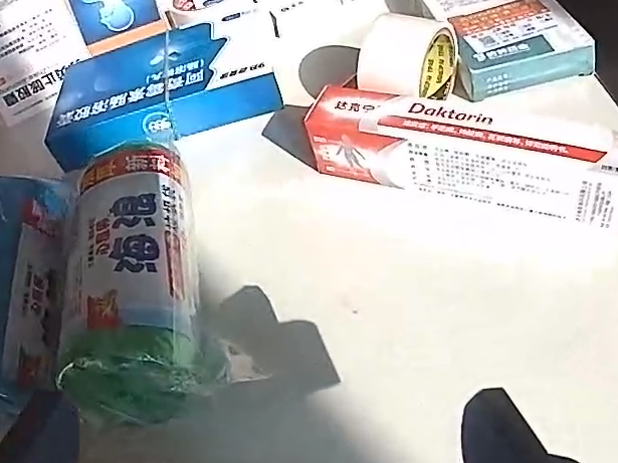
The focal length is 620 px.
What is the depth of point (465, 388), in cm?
20.3
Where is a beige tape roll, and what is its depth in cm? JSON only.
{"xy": [410, 54], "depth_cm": 25.5}
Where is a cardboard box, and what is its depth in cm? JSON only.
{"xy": [555, 168], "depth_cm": 21.3}
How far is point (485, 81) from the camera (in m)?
0.279
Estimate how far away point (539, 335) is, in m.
0.207
